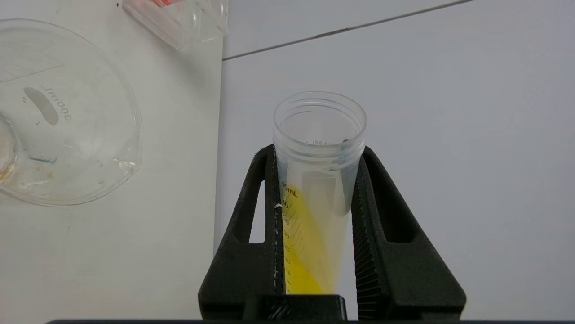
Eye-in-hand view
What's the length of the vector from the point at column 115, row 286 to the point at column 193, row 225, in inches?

Just about 4.5 in.

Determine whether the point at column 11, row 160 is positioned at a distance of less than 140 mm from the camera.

no

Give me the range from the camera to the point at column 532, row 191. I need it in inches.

11.4 in, roughly.

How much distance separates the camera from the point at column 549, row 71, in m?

0.304 m from the camera.

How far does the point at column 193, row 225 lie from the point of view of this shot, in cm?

The point at column 193, row 225 sits about 35.7 cm away.

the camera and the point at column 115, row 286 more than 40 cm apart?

no

